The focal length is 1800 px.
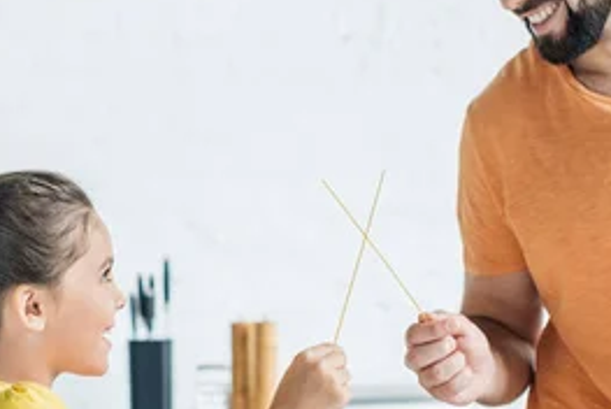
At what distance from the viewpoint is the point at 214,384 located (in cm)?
393

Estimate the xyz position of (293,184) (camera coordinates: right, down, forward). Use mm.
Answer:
(-28, -47, 4322)

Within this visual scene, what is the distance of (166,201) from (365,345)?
0.60m

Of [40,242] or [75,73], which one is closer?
[40,242]

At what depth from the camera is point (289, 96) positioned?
434 centimetres

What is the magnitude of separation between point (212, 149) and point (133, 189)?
21 centimetres

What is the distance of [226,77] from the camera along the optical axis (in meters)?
4.30

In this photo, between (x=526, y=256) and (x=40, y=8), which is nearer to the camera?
(x=526, y=256)

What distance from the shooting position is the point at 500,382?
2379mm

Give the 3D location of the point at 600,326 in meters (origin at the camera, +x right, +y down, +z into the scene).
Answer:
(0.37, 0.15, 2.29)

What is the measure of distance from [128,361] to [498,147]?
190 centimetres

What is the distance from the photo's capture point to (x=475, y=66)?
4.45 m

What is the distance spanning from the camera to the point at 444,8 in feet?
14.6

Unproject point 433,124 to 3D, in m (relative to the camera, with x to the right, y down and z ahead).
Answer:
(0.31, -0.20, 4.42)

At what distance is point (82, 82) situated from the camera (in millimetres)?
4204

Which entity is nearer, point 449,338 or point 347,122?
point 449,338

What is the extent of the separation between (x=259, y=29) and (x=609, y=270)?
2.17 m

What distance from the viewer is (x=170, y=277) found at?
166 inches

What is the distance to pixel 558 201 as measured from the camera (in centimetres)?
230

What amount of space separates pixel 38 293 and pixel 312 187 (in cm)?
223

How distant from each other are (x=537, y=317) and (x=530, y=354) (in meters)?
0.07
